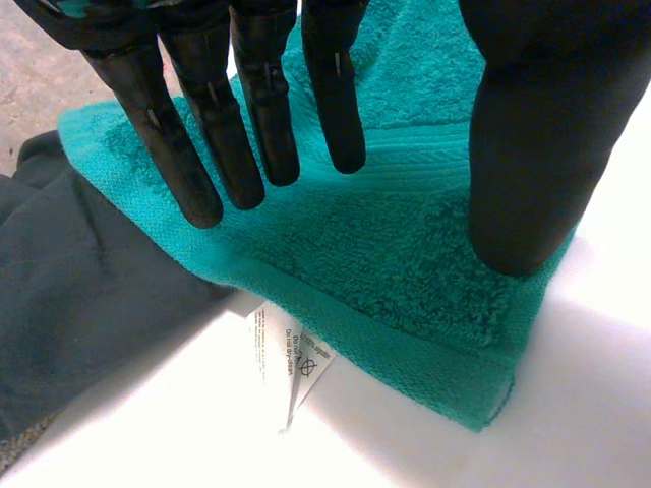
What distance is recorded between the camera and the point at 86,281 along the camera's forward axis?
6.53 inches

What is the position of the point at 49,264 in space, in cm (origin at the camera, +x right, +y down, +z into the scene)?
(-11.6, 0.7, 16.6)

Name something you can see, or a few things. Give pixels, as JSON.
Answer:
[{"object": "care label", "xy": [290, 360]}]

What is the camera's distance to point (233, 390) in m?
0.151

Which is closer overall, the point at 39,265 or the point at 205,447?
the point at 205,447

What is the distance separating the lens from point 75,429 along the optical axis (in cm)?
17.3

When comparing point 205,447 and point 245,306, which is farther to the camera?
point 245,306

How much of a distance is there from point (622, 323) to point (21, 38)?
2.238 feet

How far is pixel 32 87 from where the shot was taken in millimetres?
523

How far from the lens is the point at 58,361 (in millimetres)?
156

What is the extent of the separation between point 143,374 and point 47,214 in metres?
0.086

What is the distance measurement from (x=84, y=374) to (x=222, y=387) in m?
0.058

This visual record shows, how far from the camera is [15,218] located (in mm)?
180

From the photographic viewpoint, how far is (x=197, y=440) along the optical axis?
14.5 cm

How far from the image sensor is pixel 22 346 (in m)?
0.152

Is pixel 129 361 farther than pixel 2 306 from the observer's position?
Yes

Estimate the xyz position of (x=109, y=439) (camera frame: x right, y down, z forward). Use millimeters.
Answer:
(-89, 79, 162)

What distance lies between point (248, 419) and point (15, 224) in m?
0.138
